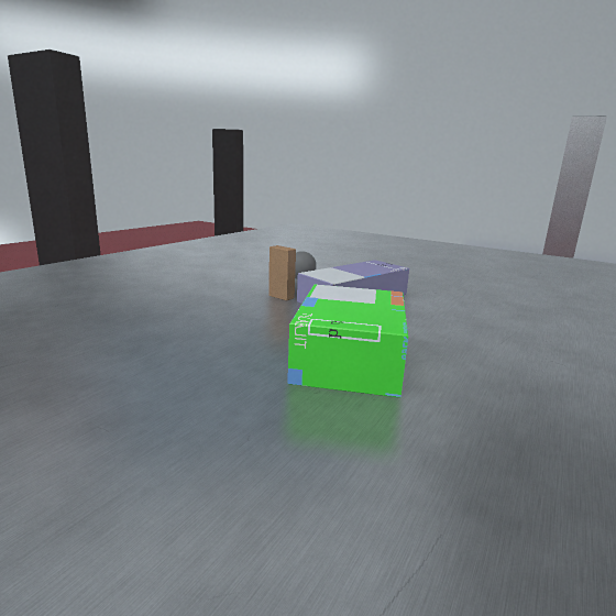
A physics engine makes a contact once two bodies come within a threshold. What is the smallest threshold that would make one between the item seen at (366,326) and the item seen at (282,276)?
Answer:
3.9 in
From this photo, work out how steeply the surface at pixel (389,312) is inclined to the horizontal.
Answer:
0°
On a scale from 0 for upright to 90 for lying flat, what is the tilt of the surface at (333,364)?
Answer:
0°
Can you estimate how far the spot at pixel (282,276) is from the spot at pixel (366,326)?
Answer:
8.6 in
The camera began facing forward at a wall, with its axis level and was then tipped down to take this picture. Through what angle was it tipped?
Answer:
18°
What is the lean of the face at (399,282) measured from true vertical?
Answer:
0°
